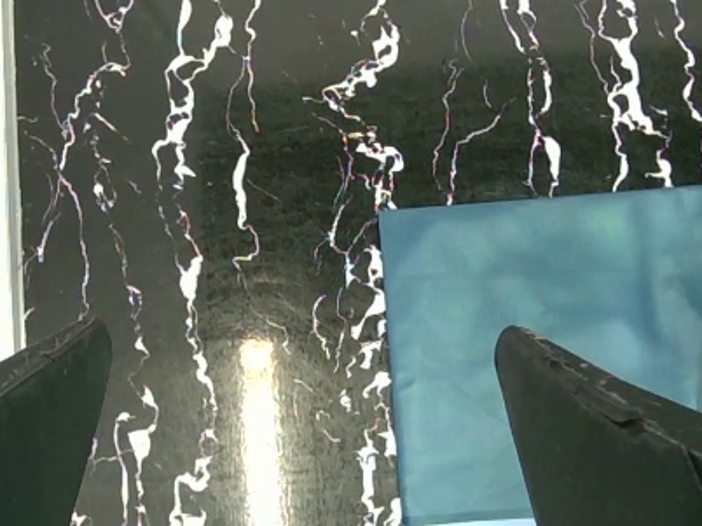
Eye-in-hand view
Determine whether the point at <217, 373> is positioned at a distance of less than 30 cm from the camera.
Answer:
no
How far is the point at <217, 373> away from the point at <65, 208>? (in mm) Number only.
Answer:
146
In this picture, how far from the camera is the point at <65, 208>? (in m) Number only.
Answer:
0.433
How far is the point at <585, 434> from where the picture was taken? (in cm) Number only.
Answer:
10.7
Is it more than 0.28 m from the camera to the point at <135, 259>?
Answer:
yes
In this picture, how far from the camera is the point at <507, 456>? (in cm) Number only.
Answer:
42.7
